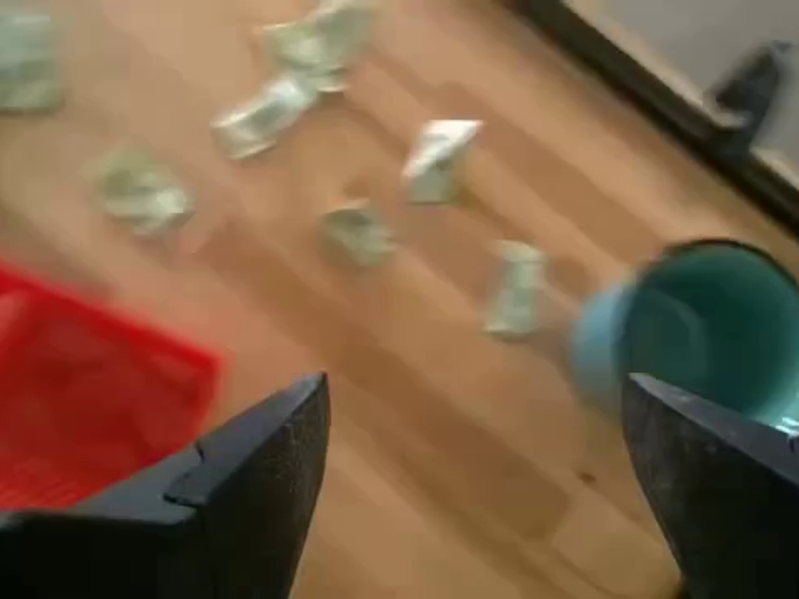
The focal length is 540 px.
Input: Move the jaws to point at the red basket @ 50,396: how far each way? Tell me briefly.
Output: Translate 0.237 meters to the left and 0.109 meters down.
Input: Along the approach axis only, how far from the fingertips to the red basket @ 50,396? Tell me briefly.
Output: Around 0.181 meters to go.
